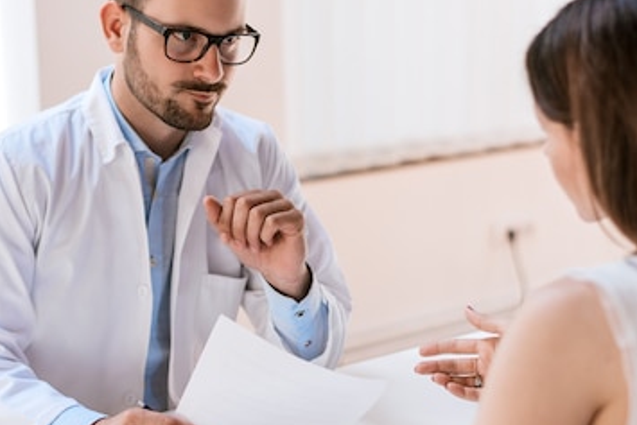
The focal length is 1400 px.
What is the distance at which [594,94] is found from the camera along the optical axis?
1154 millimetres

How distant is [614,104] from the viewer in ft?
3.76

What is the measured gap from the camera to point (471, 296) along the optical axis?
14.8ft

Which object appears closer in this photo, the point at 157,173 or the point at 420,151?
the point at 157,173

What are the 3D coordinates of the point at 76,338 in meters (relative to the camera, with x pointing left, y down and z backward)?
(0.36, 0.19, -2.06)

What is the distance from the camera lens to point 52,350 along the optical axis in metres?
2.05

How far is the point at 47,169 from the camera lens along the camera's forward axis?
6.71ft

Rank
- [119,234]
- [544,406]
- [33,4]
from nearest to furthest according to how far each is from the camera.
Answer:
[544,406] → [119,234] → [33,4]

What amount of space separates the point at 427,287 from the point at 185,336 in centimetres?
229

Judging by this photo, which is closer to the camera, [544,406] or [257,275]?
[544,406]

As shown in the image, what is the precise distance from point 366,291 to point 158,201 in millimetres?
2086

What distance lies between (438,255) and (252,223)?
8.36ft

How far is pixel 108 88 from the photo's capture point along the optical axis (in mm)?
2164

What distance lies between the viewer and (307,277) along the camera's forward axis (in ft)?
6.83

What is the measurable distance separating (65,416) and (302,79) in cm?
239

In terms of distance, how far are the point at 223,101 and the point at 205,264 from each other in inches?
57.3

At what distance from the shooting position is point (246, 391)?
1.62 m

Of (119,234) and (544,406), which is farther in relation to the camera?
(119,234)

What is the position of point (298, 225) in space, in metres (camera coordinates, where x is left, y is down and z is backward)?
(0.03, 0.02, -1.91)

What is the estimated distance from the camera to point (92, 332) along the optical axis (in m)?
2.06

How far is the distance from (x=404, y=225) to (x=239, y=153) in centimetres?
203

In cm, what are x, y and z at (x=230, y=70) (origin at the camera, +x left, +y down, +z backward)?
(13, -21, -208)

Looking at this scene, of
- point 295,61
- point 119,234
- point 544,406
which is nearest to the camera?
point 544,406
